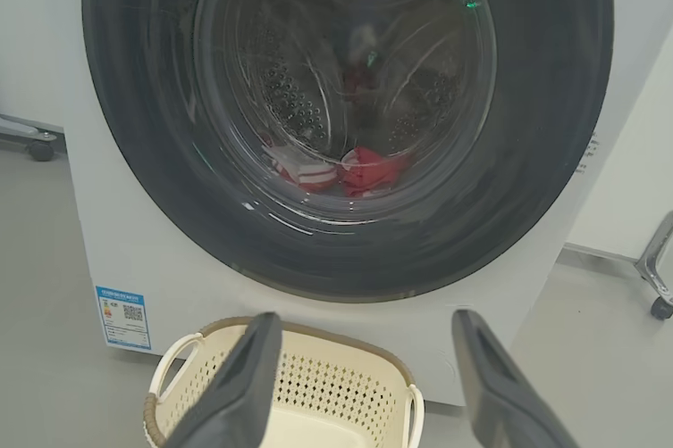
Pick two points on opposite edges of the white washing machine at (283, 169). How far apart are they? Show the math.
True size ~ 56.1 cm
Edges: (72, 169), (596, 169)
Size in pixels = 596 - 72 = 524 px
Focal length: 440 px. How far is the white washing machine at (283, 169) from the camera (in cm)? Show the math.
Depth = focal length * true size / size in pixels = 440 * 56.1 / 524 = 47.1 cm
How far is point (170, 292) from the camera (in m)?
0.563
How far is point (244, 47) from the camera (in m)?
0.440
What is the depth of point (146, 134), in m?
0.425
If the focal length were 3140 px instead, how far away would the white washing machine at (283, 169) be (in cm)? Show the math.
Depth = focal length * true size / size in pixels = 3140 * 56.1 / 524 = 336.2 cm
